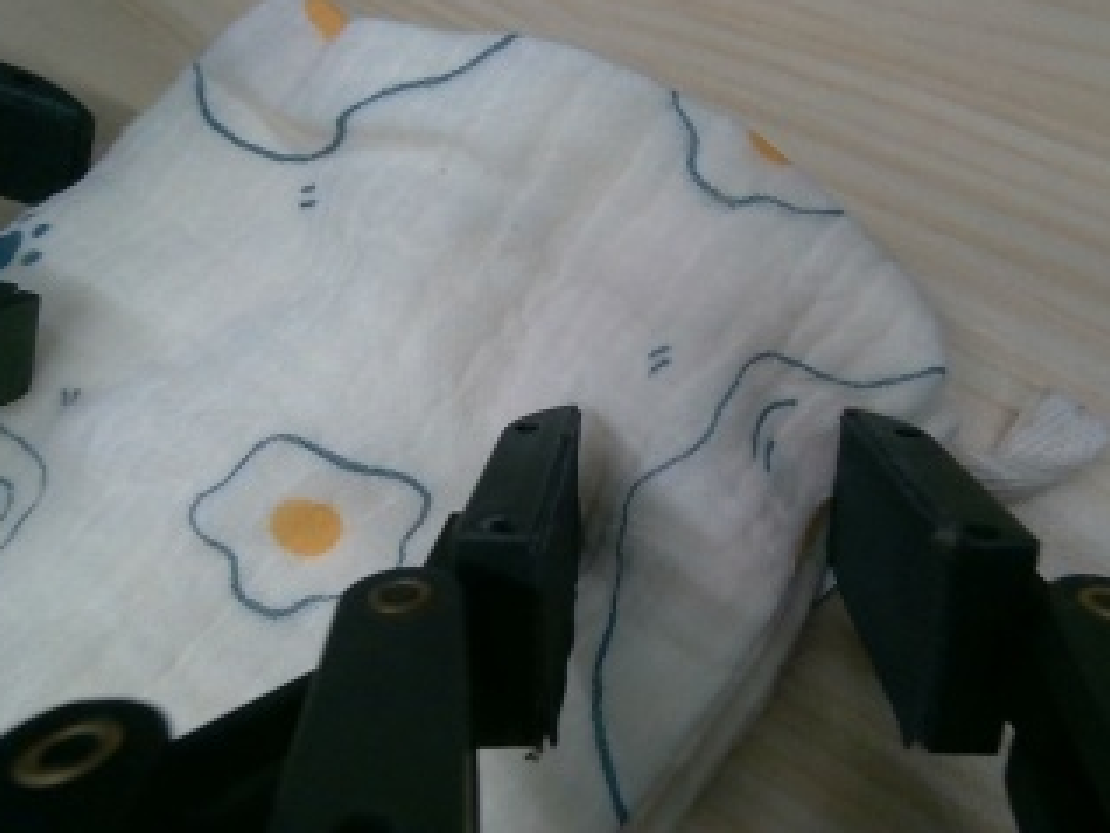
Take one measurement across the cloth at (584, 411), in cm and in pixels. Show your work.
Physical span ≈ 13.0 cm
Opposite edges: (1, 411), (933, 411)
Apparent span = 933 - 1 = 932 px
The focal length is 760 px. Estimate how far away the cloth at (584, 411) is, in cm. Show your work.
Depth = focal length * physical span / apparent span = 760 * 13.0 / 932 = 10.6 cm
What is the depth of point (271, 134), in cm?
11.7
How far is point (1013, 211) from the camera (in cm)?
12.5
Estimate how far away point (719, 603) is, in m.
0.084
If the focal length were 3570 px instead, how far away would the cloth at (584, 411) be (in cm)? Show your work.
Depth = focal length * physical span / apparent span = 3570 * 13.0 / 932 = 49.8 cm
